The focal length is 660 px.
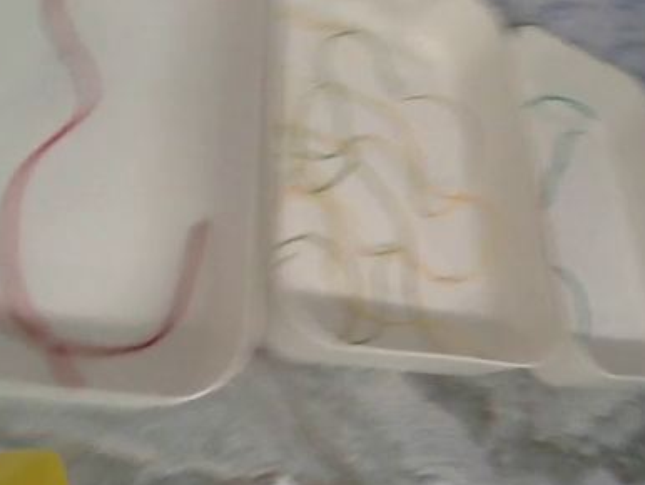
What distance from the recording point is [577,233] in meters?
0.695

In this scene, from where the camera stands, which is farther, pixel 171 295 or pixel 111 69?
pixel 111 69

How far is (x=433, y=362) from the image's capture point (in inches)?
17.82

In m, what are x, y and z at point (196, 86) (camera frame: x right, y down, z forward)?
(-0.092, -0.115, 0.494)

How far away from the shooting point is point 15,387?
0.302 meters

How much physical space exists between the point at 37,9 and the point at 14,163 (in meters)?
0.117

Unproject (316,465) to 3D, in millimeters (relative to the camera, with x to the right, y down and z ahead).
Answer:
(-3, 150, 443)

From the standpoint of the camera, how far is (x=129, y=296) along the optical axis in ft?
1.356

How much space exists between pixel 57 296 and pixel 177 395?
0.351ft

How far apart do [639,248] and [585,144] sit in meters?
0.140

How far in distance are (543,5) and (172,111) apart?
1.285 ft

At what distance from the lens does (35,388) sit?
0.306 m

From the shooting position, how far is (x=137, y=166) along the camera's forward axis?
447 millimetres

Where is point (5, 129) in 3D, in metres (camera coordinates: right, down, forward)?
(-0.190, -0.068, 0.412)

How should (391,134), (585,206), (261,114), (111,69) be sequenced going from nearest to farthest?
1. (261,114)
2. (111,69)
3. (391,134)
4. (585,206)

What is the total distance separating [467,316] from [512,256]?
6.5 centimetres

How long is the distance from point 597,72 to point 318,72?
1.159ft

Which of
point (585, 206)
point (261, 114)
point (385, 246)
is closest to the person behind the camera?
point (261, 114)

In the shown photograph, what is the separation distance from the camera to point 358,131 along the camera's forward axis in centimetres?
57.0

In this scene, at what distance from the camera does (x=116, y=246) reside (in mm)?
420

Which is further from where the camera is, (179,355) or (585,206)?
(585,206)

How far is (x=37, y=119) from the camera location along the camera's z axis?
0.424m

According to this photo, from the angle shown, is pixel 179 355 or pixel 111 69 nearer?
pixel 179 355
